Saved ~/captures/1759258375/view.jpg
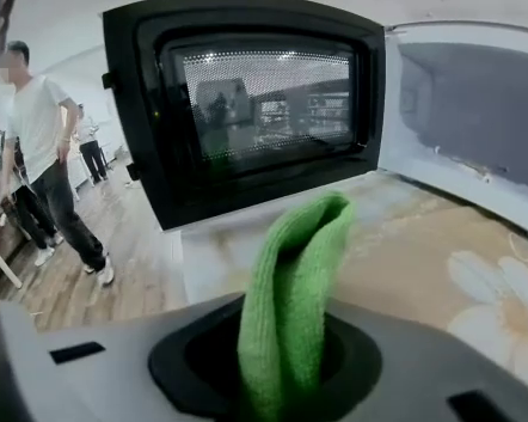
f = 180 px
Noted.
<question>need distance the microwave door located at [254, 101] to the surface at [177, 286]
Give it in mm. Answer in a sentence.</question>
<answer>The 3D distance between the microwave door located at [254, 101] and the surface at [177, 286] comes to 1168 mm.</answer>
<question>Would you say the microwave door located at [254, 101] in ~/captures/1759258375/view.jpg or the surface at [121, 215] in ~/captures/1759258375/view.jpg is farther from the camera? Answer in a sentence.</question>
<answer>Of the microwave door located at [254, 101] in ~/captures/1759258375/view.jpg and the surface at [121, 215] in ~/captures/1759258375/view.jpg, the one with the larger depth is the surface at [121, 215] in ~/captures/1759258375/view.jpg.</answer>
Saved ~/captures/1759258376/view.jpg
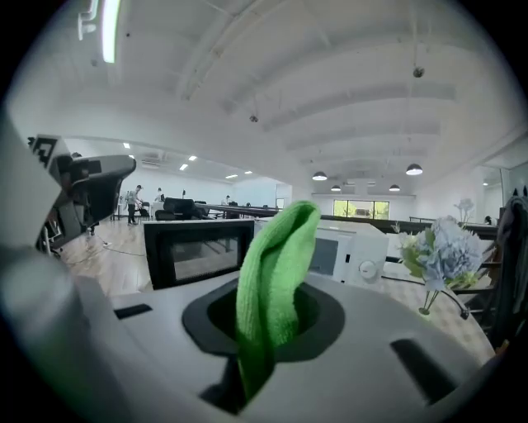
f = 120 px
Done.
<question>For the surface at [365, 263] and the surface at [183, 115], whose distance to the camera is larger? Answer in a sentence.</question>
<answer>Comparing the surface at [365, 263] with the surface at [183, 115], the object at greater depth is the surface at [183, 115].</answer>
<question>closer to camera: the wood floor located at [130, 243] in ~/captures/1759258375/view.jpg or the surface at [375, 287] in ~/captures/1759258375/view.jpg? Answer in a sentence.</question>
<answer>Comparing the wood floor located at [130, 243] in ~/captures/1759258375/view.jpg with the surface at [375, 287] in ~/captures/1759258375/view.jpg, the nearer to the camera is the surface at [375, 287] in ~/captures/1759258375/view.jpg.</answer>
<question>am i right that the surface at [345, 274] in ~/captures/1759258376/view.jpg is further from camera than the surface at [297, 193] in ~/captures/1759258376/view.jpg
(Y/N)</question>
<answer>N</answer>
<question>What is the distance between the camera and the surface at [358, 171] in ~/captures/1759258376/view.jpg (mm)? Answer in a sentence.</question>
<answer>The depth of the surface at [358, 171] in ~/captures/1759258376/view.jpg is 5481 mm.</answer>
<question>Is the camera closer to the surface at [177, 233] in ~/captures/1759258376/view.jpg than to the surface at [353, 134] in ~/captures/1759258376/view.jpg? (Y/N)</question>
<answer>Y</answer>
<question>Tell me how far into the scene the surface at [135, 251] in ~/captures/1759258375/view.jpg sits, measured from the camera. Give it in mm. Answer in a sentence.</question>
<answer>The surface at [135, 251] in ~/captures/1759258375/view.jpg appears at a camera distance of 1333 mm.</answer>
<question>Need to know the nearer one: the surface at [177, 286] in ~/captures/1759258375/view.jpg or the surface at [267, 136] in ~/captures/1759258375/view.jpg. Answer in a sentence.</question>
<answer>For the surface at [177, 286] in ~/captures/1759258375/view.jpg versus the surface at [267, 136] in ~/captures/1759258375/view.jpg, closer to the camera is the surface at [267, 136] in ~/captures/1759258375/view.jpg.</answer>
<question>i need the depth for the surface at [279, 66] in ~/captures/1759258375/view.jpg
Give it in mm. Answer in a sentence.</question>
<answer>The surface at [279, 66] in ~/captures/1759258375/view.jpg appears at a camera distance of 175 mm.</answer>
